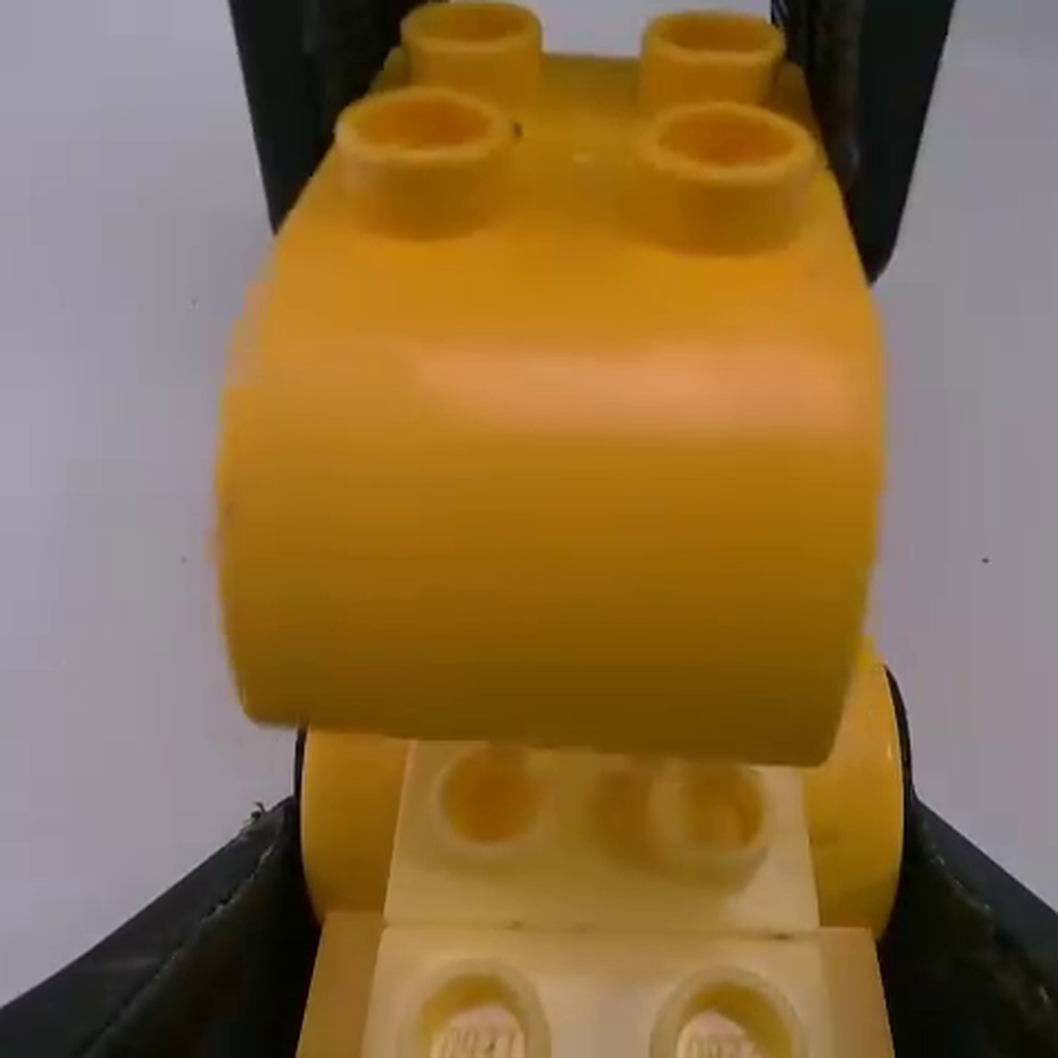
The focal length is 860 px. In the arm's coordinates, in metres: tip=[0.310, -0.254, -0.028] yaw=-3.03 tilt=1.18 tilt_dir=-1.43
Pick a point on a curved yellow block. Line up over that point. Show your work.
Curved yellow block: at (549, 530)
Spot straight below the gripper: (583, 849)
Error right in the picture ≈ 0.003 m
Error up in the picture ≈ -0.005 m (as if seen from straight overhead; perspective puts the point's pixel above the landing spot)
Picture right, in the arm's axes = (cos(yaw), sin(yaw)) = (cos(-3.03), sin(-3.03)) = (-0.994, -0.111)
Picture up, in the arm's axes = (-sin(yaw), cos(yaw)) = (0.111, -0.994)
Move = error right × picture right + error up × picture up = 0.003 × (-0.994, -0.111) + (-0.005) × (0.111, -0.994) = (-0.004, 0.005) m
Goal = tip + move = (0.310, -0.254) + (-0.004, 0.005) = (0.306, -0.249) m
Length of the move = √((-0.004)² + 0.005²) = 0.006 m
Lined up before the move (within 0.02 m)? 0.006 < 0.02, so yes
